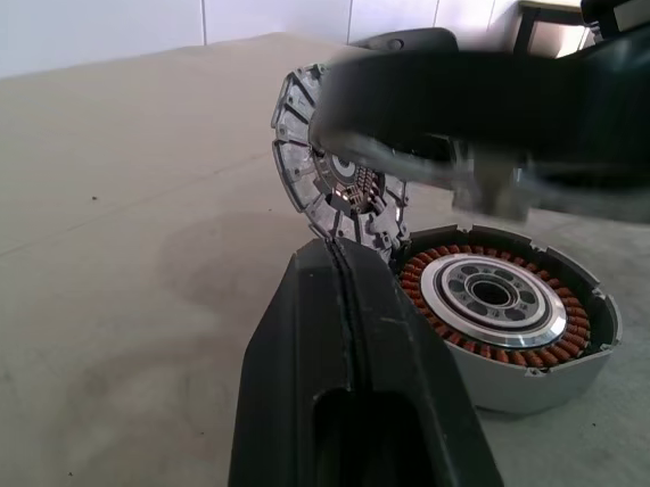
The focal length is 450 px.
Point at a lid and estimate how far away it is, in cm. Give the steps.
Position in the image: (350, 201)
Edges: (280, 92), (391, 255)
Apparent size = sqrt((391 - 280)^2 + (255 - 92)^2) = 197 px
Real size ≈ 8.4 cm
Depth = focal length * real size / apparent size = 450 * 8.4 / 197 = 19.2 cm
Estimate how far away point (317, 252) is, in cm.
8.2
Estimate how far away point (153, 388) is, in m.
0.171
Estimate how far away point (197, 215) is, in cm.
27.8
